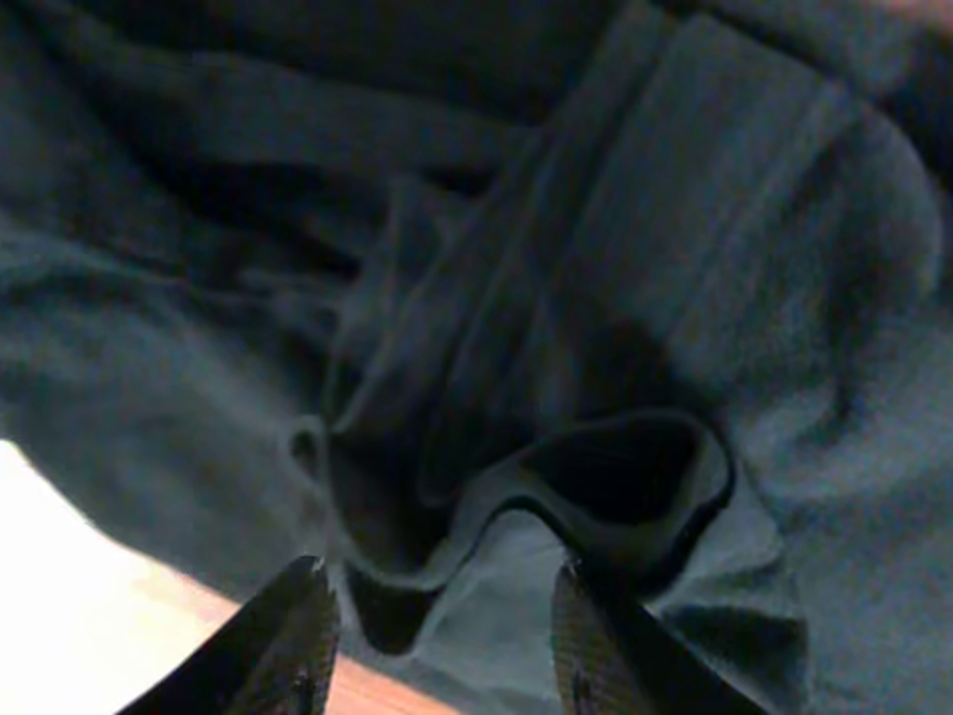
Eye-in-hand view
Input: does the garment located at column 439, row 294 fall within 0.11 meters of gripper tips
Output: yes
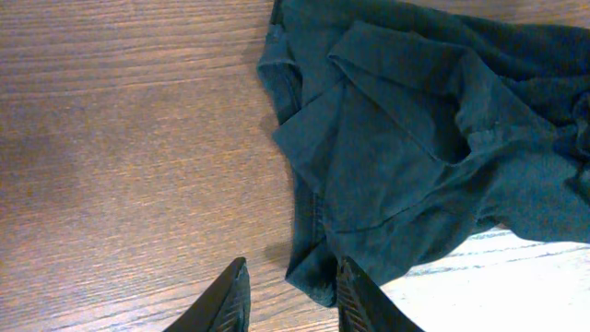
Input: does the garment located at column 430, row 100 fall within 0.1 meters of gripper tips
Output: no
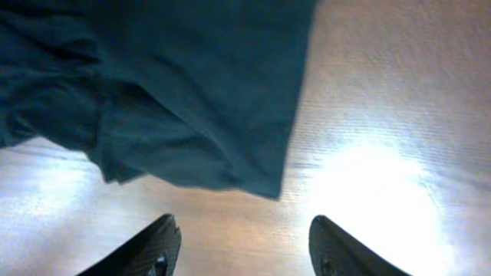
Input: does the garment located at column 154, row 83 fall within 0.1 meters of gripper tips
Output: no
